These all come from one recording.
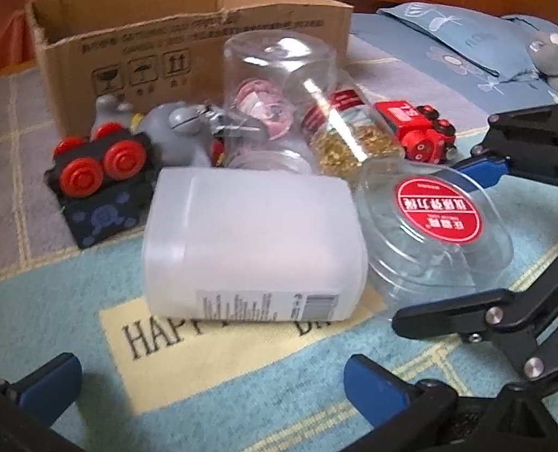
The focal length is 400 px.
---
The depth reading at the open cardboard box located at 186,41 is 24.0 centimeters.
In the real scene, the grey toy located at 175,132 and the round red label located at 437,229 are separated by 12.9 centimeters, point to point.
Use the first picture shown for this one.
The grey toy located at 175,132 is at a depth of 19.0 centimeters.
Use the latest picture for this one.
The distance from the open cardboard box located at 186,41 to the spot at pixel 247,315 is 18.6 centimeters.
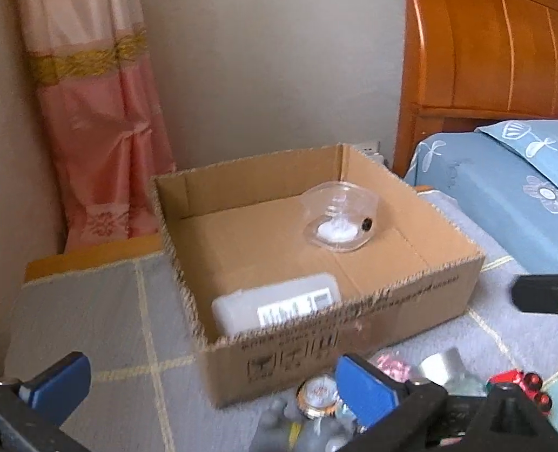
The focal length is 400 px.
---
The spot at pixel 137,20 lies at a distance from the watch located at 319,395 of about 72.2 centimeters.
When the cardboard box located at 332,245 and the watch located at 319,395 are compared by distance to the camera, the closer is the watch.
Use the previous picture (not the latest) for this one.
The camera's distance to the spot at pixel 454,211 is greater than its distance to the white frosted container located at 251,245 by 2.9 centimeters.
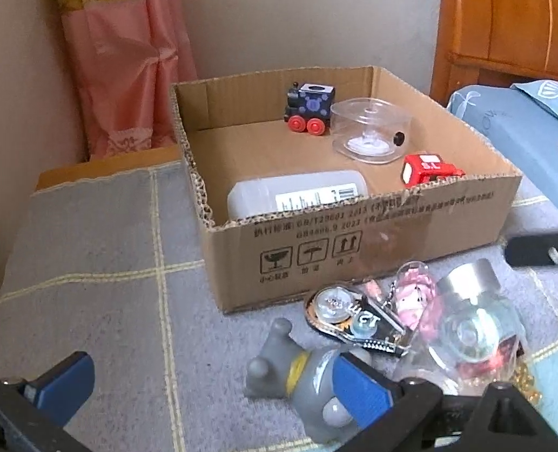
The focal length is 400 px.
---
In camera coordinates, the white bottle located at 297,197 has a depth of 23.5 centimeters.
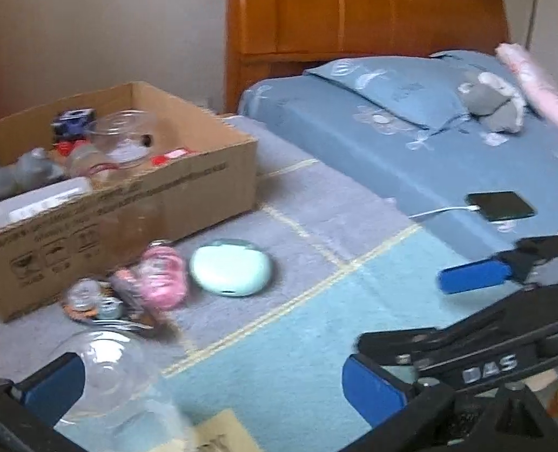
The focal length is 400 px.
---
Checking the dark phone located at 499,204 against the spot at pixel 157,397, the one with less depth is the spot at pixel 157,397.
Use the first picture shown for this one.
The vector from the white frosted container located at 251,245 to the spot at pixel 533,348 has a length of 10.7 centimeters.
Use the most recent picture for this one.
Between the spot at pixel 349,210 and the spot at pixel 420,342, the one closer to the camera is the spot at pixel 420,342.
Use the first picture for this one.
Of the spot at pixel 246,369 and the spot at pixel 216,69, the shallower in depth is the spot at pixel 246,369.
